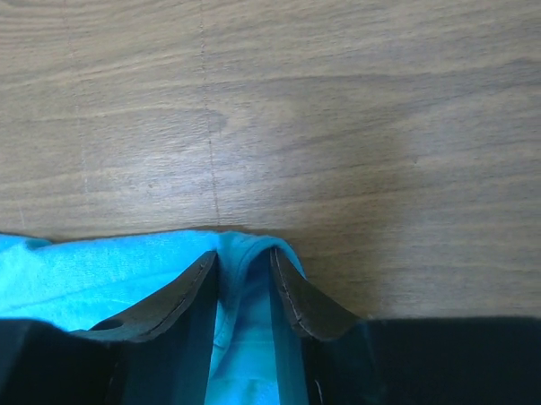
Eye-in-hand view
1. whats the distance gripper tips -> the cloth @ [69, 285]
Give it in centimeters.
10 centimeters
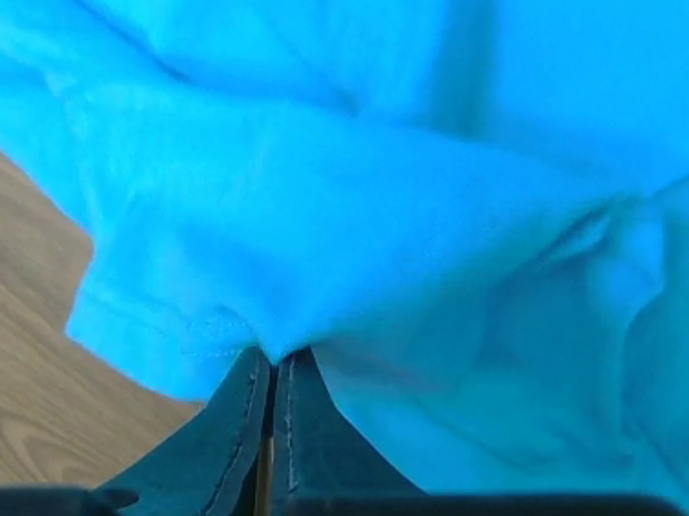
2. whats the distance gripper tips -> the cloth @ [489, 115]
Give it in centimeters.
9 centimeters
